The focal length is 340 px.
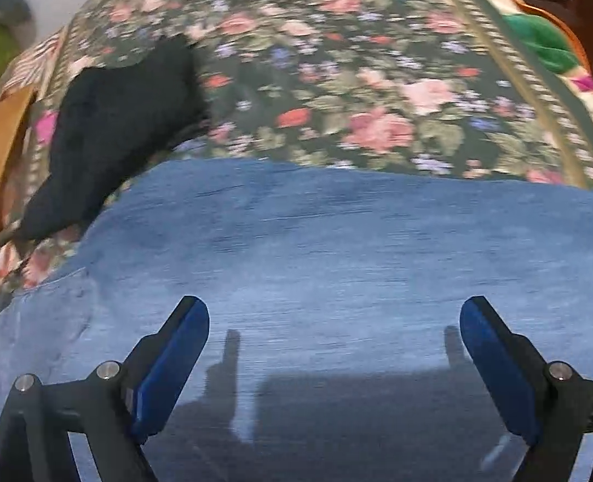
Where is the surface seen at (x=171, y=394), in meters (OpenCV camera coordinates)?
(-0.036, 0.044, 0.084)

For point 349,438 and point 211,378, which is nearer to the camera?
point 349,438

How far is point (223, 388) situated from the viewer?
0.457 feet

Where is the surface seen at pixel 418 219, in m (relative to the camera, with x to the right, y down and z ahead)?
(0.069, -0.011, 0.183)

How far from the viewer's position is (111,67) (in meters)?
0.43

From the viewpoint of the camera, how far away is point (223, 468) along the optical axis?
0.377 ft

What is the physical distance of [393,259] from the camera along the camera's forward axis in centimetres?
17.0

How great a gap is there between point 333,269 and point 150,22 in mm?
568

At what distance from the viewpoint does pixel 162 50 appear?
0.31 meters

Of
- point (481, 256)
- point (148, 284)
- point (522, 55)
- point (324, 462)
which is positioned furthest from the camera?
point (522, 55)

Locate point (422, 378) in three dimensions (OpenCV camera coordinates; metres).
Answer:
(0.052, 0.060, 0.127)

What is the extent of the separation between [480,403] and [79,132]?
1.432 ft

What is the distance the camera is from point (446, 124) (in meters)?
0.27

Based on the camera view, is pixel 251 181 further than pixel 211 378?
Yes

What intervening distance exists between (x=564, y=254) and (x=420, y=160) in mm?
135

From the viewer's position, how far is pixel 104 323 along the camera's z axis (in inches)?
6.90

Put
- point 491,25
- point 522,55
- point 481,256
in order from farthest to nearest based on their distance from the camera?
1. point 491,25
2. point 522,55
3. point 481,256

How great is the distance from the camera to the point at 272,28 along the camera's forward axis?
1.081ft

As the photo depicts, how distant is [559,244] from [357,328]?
138 mm

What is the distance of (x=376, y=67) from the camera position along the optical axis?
0.32 m

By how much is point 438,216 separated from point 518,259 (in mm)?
55

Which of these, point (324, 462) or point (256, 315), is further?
point (256, 315)
